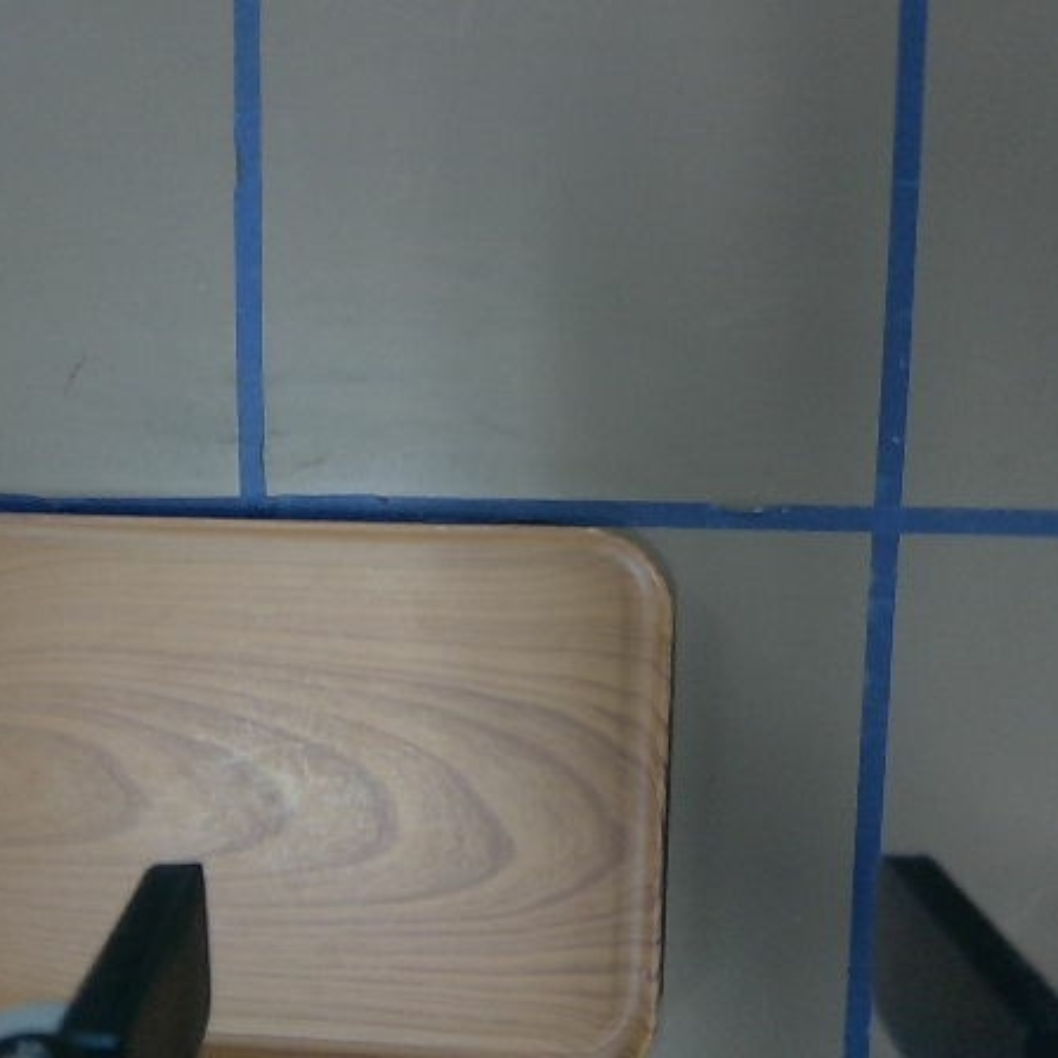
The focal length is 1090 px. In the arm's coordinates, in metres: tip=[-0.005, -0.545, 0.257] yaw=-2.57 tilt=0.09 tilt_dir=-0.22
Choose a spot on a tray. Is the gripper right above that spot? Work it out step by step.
Tray: at (397, 728)
Going straight down, the gripper lands at: (531, 609)
Gap right in the image ~ -0.054 m
Gap up in the image ~ -0.049 m
Image right, in the arm's axes = (cos(yaw), sin(yaw)) = (cos(-2.57), sin(-2.57)) = (-0.841, -0.541)
Image up, in the arm's axes = (-sin(yaw), cos(yaw)) = (0.541, -0.841)
Move = gap right * image right + gap up * image up = -0.054 * (-0.841, -0.541) + (-0.049) * (0.541, -0.841) = (0.019, 0.070) m
Goal = tip + move = (-0.005, -0.545) + (0.019, 0.070) = (0.014, -0.475) m
Distance to move = sqrt(0.019**2 + 0.070**2) = 0.073 m
Lined up (within 0.02 m)? 0.073 >= 0.02, so no
